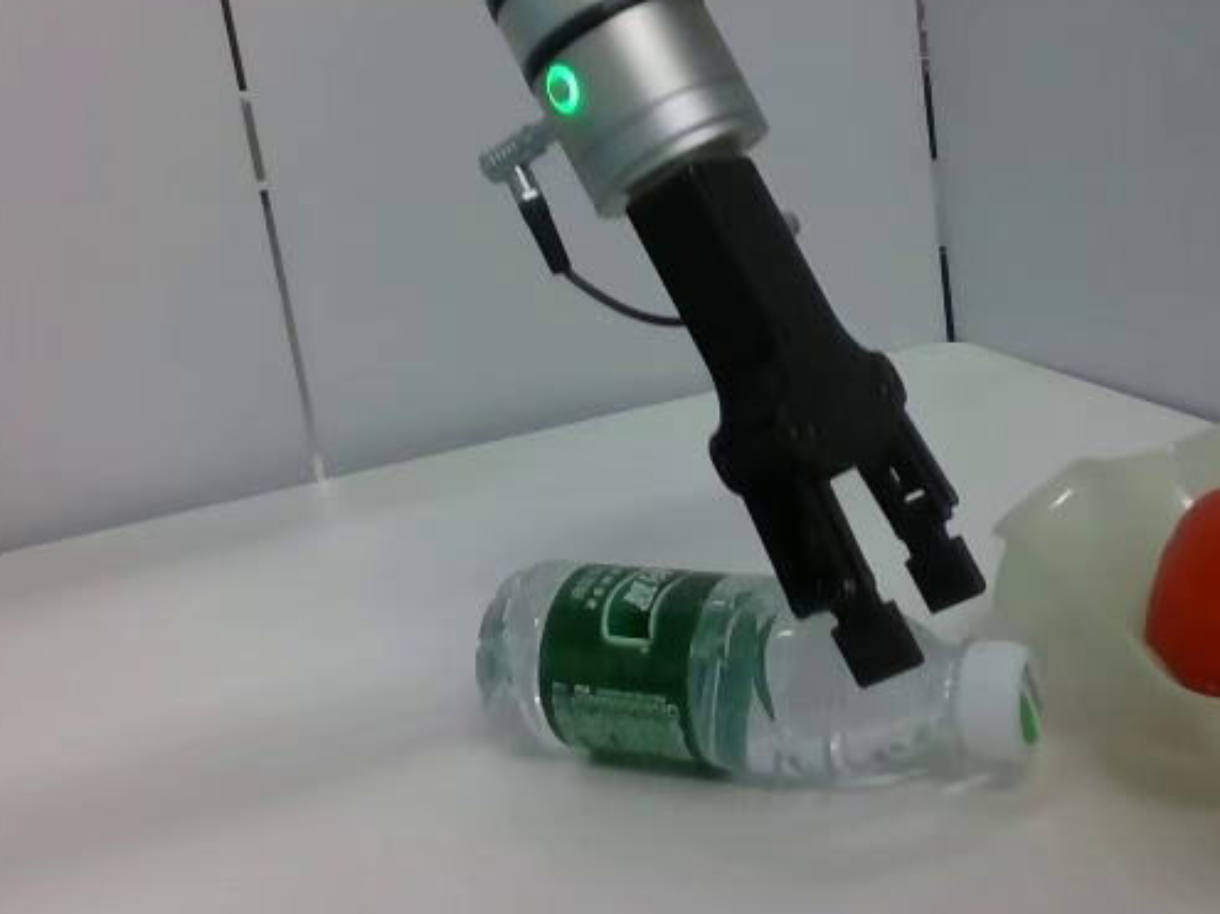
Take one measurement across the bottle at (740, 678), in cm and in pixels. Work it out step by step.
Real size ≈ 18.0 cm
Endpoints: (476, 660), (1039, 699)
Size in the image = √((1039 - 476)² + (699 - 660)²) = 564 px
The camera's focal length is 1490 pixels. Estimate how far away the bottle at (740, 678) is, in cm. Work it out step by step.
Distance from the camera = focal length · real size / size in the image = 1490 · 18.0 / 564 = 47.6 cm
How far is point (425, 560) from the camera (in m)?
0.692
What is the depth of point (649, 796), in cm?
46.1
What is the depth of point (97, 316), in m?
0.808
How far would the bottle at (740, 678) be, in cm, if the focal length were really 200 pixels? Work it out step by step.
Distance from the camera = focal length · real size / size in the image = 200 · 18.0 / 564 = 6.4 cm
